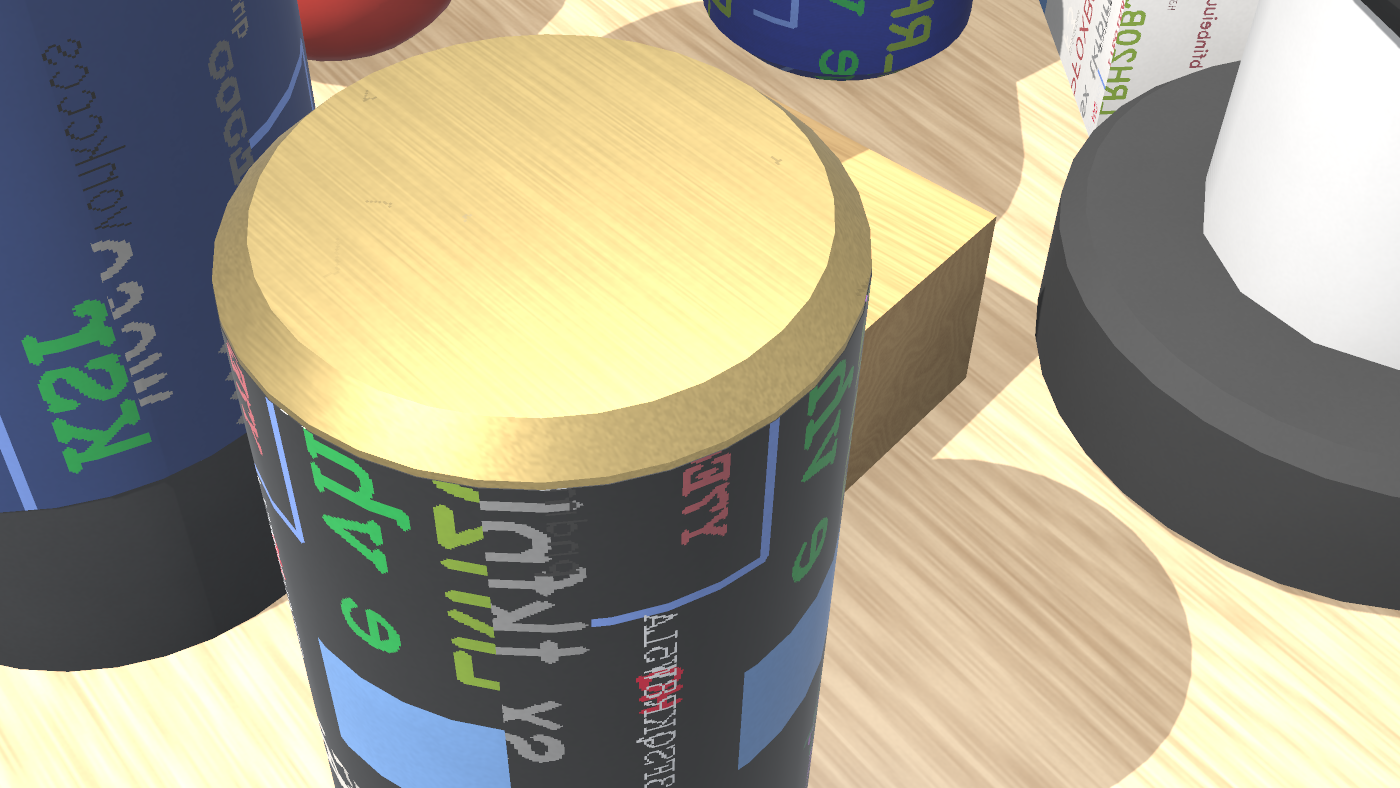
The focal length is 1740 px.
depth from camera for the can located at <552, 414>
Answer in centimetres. Around 15.3 cm
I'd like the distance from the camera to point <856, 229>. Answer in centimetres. Around 17.5 cm
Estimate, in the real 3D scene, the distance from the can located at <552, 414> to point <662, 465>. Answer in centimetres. Around 1.1 cm
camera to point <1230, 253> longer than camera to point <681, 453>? Yes
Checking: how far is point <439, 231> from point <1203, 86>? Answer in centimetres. Around 21.0 cm
